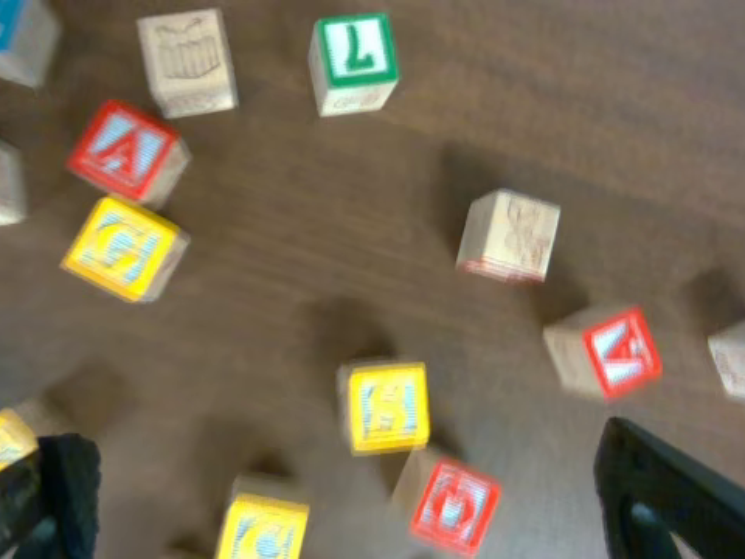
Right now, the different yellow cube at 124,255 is 139 mm from the gripper tips.
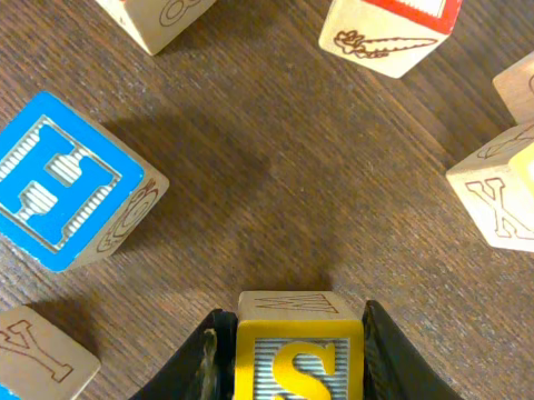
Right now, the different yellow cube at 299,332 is 20 mm from the gripper tips.
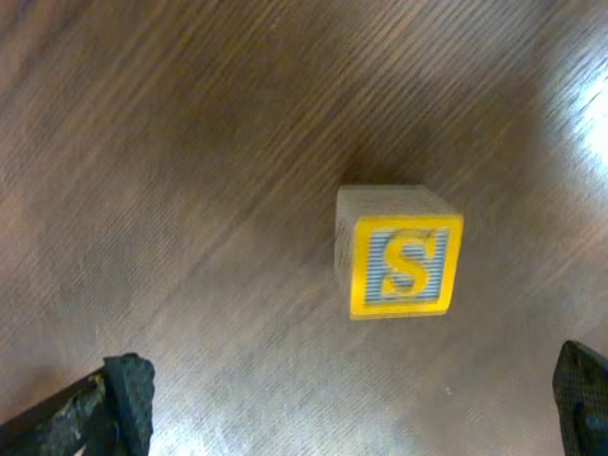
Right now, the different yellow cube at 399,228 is 40 mm from the gripper tips.
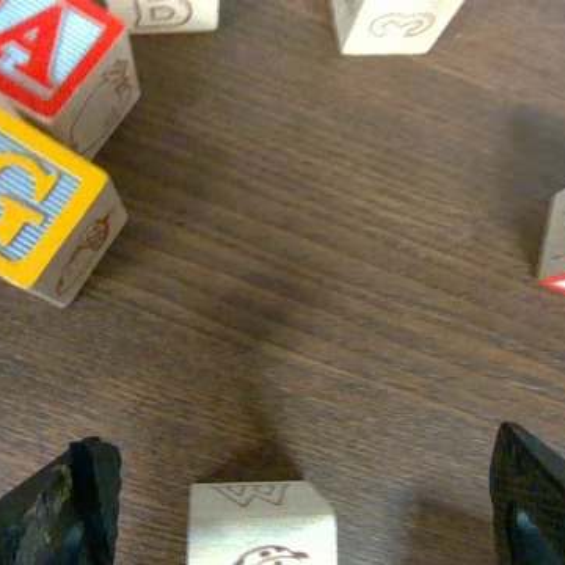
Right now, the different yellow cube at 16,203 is 78 mm from the gripper tips.
